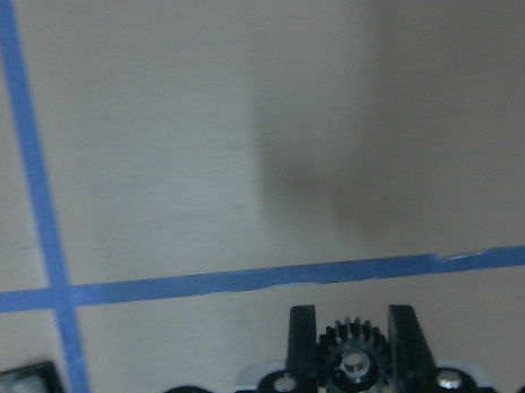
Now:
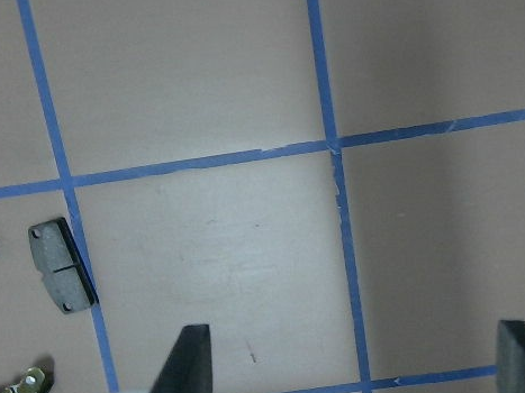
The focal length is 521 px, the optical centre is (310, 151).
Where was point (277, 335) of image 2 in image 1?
out of view
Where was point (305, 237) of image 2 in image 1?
out of view
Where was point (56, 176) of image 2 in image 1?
[42, 285]
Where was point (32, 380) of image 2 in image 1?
out of view
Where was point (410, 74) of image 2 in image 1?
out of view
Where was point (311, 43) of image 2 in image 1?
out of view
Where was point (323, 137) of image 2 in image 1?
out of view
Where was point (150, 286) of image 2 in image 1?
out of view
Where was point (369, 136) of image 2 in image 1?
out of view
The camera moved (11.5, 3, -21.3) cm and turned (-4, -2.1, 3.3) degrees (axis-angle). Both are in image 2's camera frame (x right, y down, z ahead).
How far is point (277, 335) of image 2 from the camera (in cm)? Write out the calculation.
Same point in image 1: out of view, so can't triangulate
Depth by eye ≈ 49.3 cm
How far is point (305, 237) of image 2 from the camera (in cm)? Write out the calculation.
Same point in image 1: out of view, so can't triangulate
Depth by eye ≈ 47.5 cm
